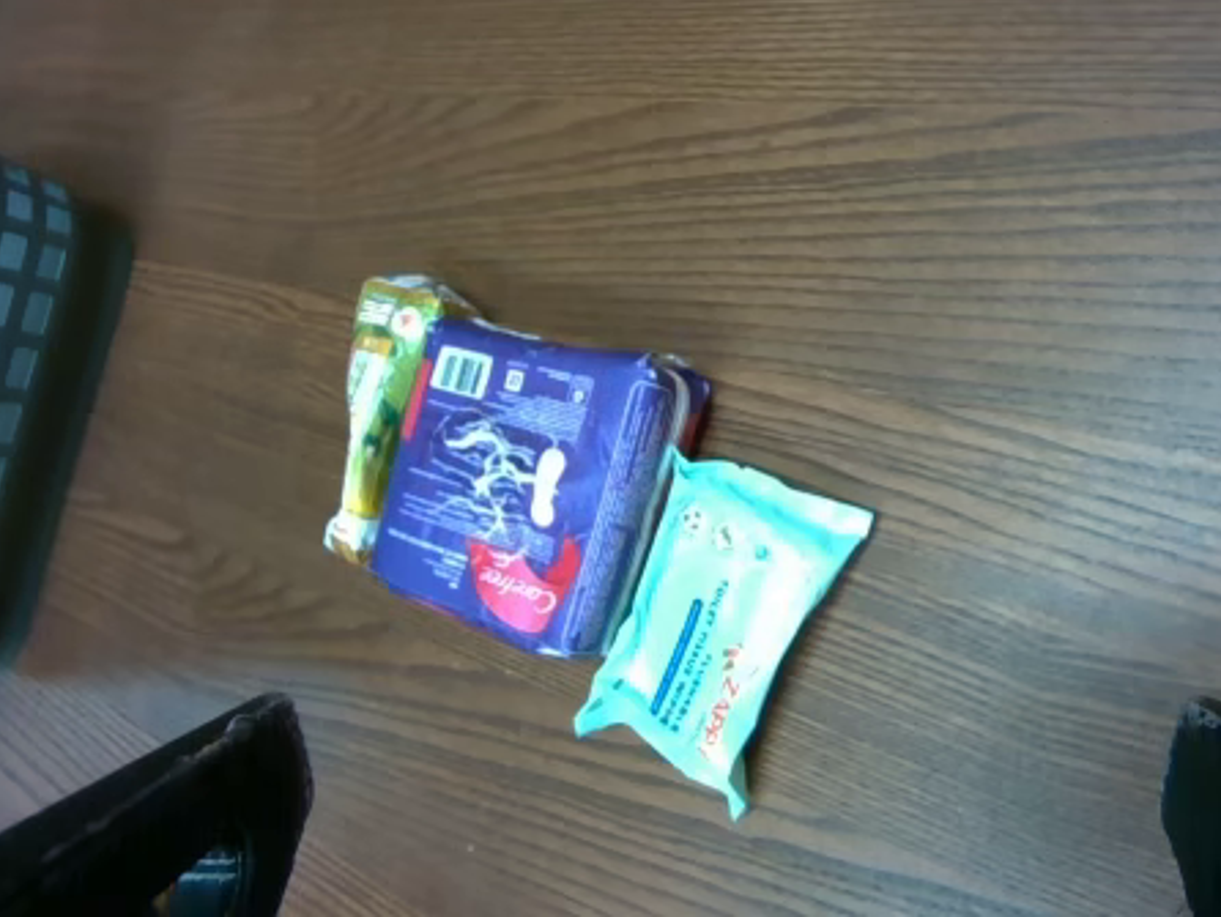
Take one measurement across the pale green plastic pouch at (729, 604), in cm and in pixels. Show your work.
Real size ≈ 11.9 cm
Edges: (671, 762), (775, 480)
Size in pixels = √((775 - 671)² + (762 - 480)²) = 301 px
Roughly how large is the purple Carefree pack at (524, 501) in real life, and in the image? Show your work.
Real size ≈ 12.0 cm
Edges: (482, 628), (576, 348)
Size in pixels = √((576 - 482)² + (628 - 348)²) = 295 px
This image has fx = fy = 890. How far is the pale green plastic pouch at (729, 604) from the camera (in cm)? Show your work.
Distance = focal length · real size / size in pixels = 890 · 11.9 / 301 = 35.2 cm
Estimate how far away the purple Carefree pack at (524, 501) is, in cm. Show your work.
Distance = focal length · real size / size in pixels = 890 · 12.0 / 295 = 36.2 cm
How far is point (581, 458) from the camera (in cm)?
34.7
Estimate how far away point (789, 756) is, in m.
0.350
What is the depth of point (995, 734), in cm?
31.7
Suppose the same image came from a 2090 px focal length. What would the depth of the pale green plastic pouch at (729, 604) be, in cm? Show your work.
Distance = focal length · real size / size in pixels = 2090 · 11.9 / 301 = 82.6 cm
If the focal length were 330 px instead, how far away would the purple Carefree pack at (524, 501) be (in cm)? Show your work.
Distance = focal length · real size / size in pixels = 330 · 12.0 / 295 = 13.4 cm
